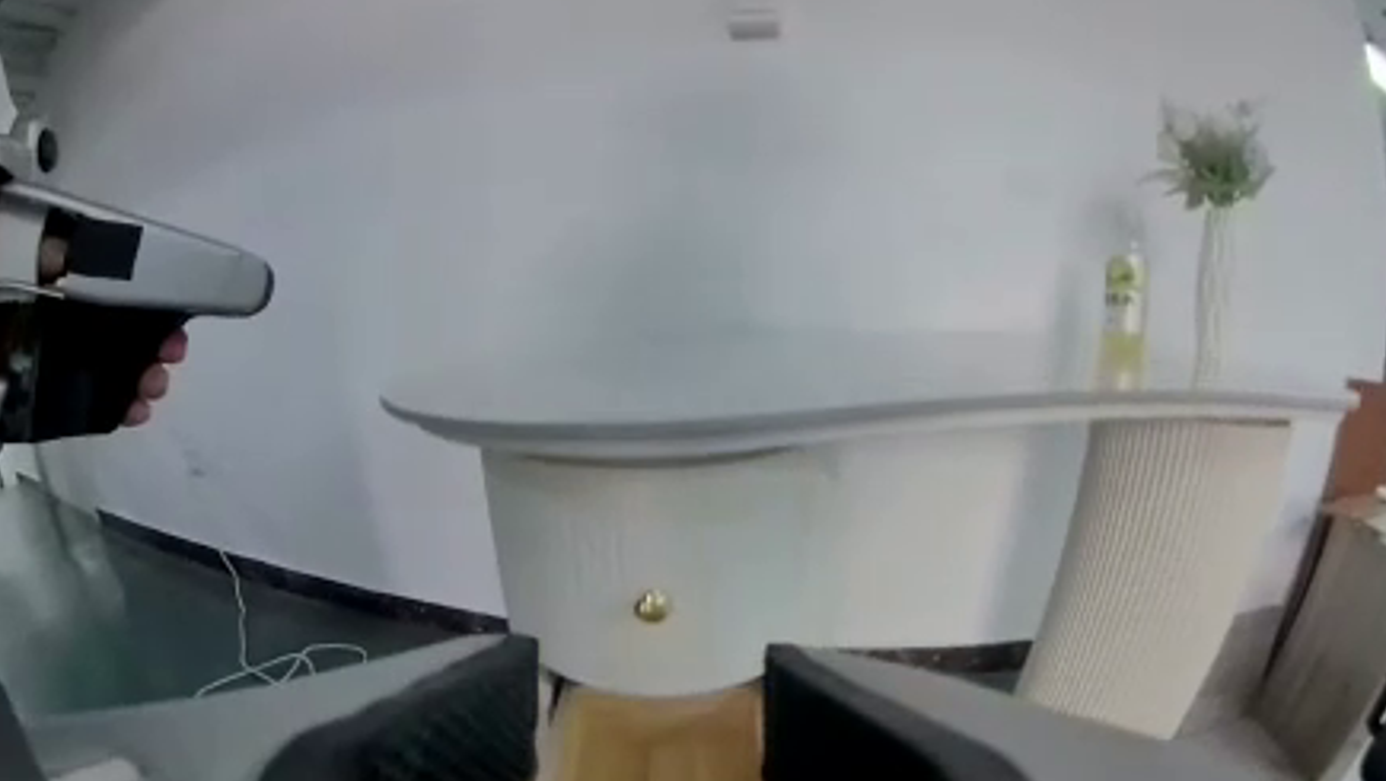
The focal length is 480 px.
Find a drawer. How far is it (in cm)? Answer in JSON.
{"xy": [651, 581], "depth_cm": 36.3}
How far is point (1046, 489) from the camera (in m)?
0.811
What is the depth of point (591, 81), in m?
0.794
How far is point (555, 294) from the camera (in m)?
0.899
